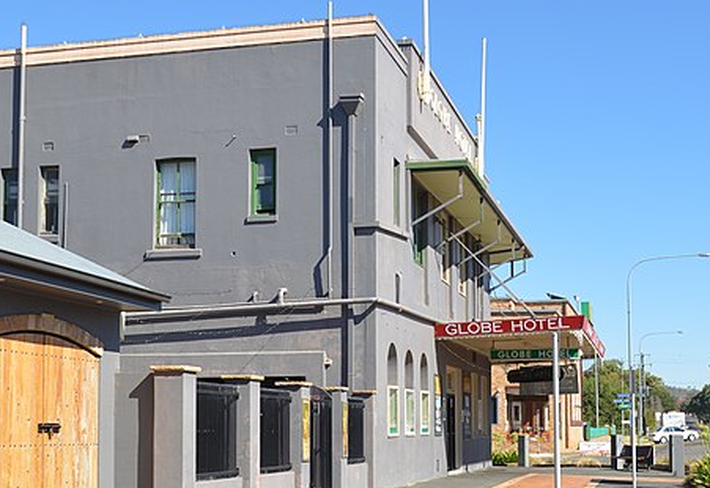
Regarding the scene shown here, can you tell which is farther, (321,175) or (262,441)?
(321,175)

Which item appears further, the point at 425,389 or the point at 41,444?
the point at 425,389

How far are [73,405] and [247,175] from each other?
495 inches

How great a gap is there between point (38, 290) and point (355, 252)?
41.7ft

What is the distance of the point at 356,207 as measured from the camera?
89.5 ft

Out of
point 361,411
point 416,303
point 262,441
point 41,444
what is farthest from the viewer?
point 416,303

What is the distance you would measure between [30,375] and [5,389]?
548 millimetres

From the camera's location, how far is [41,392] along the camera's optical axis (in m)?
15.1

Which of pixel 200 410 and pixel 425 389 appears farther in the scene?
pixel 425 389

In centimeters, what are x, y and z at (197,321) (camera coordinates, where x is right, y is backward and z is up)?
(-330, -2801, -164)

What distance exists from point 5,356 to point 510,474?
2365 centimetres

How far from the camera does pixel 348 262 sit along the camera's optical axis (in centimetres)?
2716

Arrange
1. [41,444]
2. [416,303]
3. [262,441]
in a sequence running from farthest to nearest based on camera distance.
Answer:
1. [416,303]
2. [262,441]
3. [41,444]

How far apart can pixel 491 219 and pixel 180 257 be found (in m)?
11.7

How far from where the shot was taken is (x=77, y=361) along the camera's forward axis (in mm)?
15909

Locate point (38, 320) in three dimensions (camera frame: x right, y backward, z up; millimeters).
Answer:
(-3555, -15021, -857)

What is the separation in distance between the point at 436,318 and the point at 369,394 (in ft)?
26.0

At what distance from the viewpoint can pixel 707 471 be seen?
1107 inches

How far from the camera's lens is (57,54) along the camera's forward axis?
95.2 ft

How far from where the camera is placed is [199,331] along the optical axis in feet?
91.9

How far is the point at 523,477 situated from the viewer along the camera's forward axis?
34.3 m

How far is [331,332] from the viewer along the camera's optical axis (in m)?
27.4

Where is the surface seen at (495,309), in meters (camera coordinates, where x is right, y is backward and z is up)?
(6.27, -59.42, -2.92)
